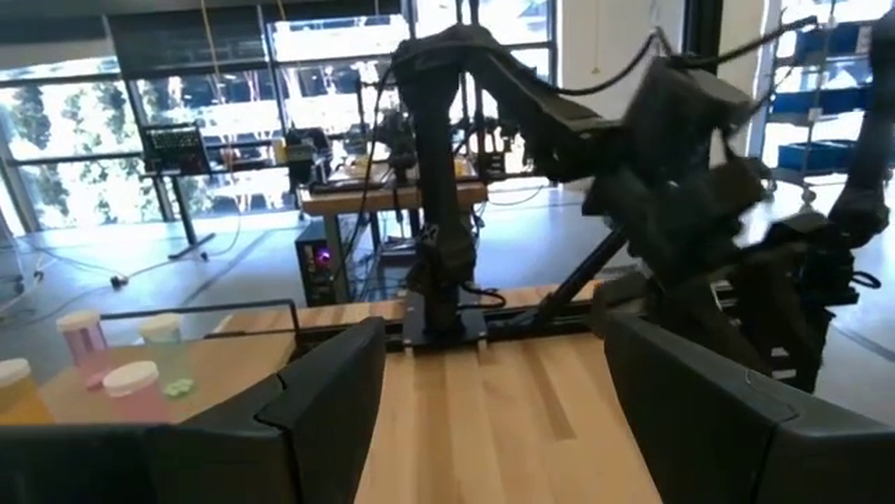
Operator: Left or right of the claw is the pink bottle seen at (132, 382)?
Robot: Left
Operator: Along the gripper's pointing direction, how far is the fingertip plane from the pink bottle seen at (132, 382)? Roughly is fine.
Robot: 12 centimeters
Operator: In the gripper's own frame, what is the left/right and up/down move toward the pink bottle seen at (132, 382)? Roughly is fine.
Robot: Left by 20 centimeters and down by 10 centimeters
